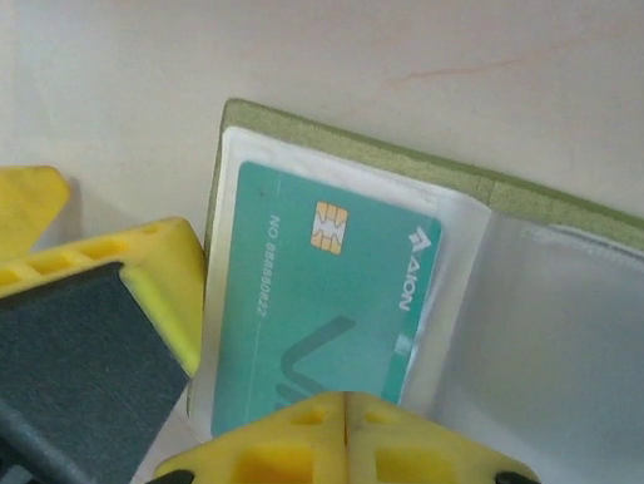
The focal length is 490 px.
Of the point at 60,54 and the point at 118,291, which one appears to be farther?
the point at 60,54

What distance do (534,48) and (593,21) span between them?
1.1cm

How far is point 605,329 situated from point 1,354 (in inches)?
4.44

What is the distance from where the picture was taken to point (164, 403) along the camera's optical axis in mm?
118

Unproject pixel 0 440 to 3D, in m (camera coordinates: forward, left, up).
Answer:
(0.098, 0.063, -0.039)

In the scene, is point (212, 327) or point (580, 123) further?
point (212, 327)

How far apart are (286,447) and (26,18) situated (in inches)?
8.90

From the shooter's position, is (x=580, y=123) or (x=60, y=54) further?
(x=60, y=54)

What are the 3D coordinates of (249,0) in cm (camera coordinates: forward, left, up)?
(13.5, 2.0, 6.6)

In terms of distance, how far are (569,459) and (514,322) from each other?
3.1 centimetres

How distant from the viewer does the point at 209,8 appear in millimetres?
145

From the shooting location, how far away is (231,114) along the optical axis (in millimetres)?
143

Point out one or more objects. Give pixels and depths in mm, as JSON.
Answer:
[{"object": "olive-green card holder", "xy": [353, 142], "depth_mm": 117}]

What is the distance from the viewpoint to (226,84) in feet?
0.48

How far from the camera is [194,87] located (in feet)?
0.51

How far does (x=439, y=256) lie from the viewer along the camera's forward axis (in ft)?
0.35

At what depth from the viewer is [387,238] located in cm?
11.1

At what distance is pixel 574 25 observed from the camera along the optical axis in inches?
3.49
